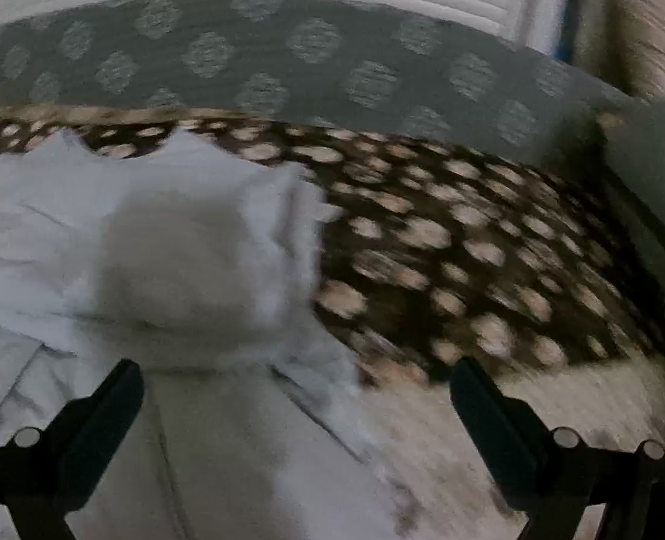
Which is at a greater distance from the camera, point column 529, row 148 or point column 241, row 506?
point column 529, row 148
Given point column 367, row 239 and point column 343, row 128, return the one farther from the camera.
point column 343, row 128
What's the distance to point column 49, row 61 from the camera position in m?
0.48 m
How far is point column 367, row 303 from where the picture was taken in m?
0.33 m
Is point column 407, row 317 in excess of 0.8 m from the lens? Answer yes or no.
no
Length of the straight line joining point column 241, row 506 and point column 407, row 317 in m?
0.21 m
